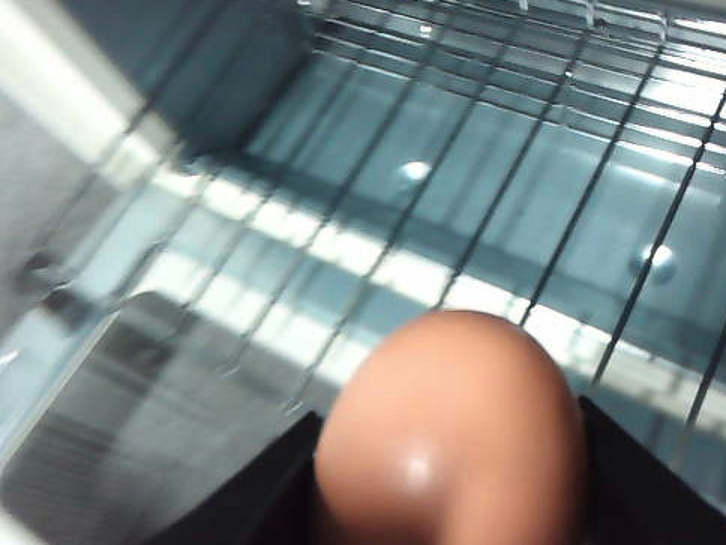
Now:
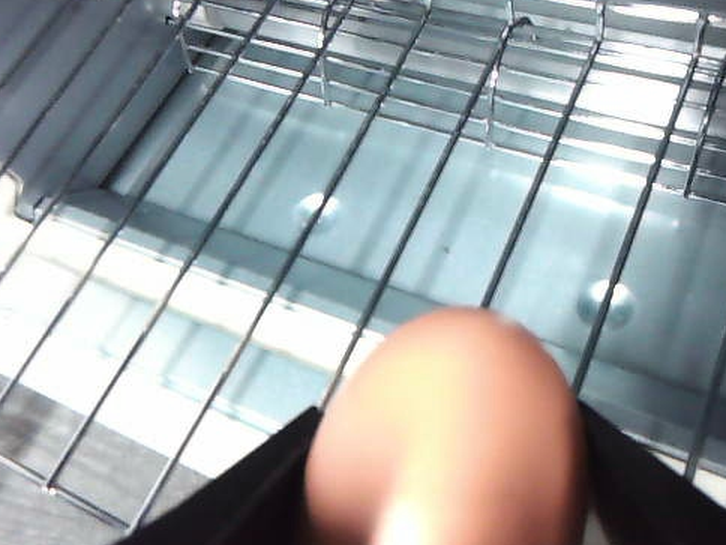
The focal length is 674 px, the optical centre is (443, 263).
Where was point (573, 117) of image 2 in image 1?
[637, 106]
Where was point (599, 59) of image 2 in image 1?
[662, 57]
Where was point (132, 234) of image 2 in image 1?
[266, 189]
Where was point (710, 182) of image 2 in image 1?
out of view
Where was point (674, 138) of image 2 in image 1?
[720, 127]
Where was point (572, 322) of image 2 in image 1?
[623, 276]
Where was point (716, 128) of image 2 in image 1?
out of view
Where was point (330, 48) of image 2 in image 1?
[431, 38]
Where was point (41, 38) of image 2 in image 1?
[202, 26]
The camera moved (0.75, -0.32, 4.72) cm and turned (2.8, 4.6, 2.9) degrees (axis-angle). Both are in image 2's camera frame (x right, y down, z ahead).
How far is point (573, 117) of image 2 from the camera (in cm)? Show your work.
Same point in image 1: (637, 106)
Lens distortion: small
Corrected for the turn = (637, 106) rotated by (-2.8, -4.6, -2.9) degrees = (571, 135)
Shift in y = 135 - 117 = 18 px
Pixels from centre = 135 - 263 = -128 px
Depth = (focal length × move down - pixels from centre × move ahead) / shift = (674 × (-0.32) - (-128) × 4.72) / 18 = (-215.68 - (-604.16)) / 18 = 388.48 / 18 = 21.6 cm
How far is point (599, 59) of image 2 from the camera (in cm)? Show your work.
Same point in image 1: (662, 57)
Lens distortion: small
Corrected for the turn = (662, 57) rotated by (-2.8, -4.6, -2.9) degrees = (592, 87)
Shift in y = 87 - 59 = 28 px
Pixels from centre = 87 - 263 = -176 px
Depth = (focal length × move down - pixels from centre × move ahead) / shift = (674 × (-0.32) - (-176) × 4.72) / 28 = (-215.68 - (-830.72)) / 28 = 615.04 / 28 = 22.0 cm
